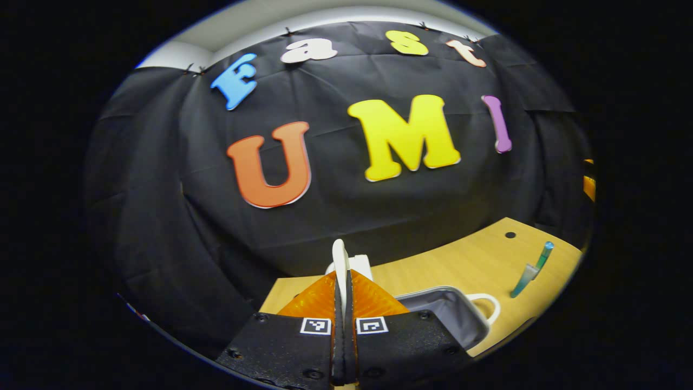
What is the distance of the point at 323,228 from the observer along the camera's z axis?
1.838 ft

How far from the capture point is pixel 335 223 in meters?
0.559

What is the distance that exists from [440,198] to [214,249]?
89.1 cm

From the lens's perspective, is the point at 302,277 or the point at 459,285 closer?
the point at 459,285

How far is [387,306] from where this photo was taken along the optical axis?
0.226 feet

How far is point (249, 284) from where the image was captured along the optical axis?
0.577 m

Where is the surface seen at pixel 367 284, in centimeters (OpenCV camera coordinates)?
(1.4, 6.1, 9.6)

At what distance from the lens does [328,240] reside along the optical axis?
57.1 cm

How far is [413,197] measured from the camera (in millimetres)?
551

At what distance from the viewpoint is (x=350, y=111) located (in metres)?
0.481

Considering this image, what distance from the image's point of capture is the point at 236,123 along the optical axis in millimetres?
457

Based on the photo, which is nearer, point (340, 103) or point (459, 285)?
point (459, 285)

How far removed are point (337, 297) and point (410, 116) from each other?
59.3 centimetres

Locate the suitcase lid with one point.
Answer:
(339, 265)

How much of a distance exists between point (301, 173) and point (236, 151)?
24.8 cm

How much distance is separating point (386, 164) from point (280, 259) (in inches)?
20.91

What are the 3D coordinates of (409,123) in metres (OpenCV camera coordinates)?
(0.209, -0.280, 0.493)
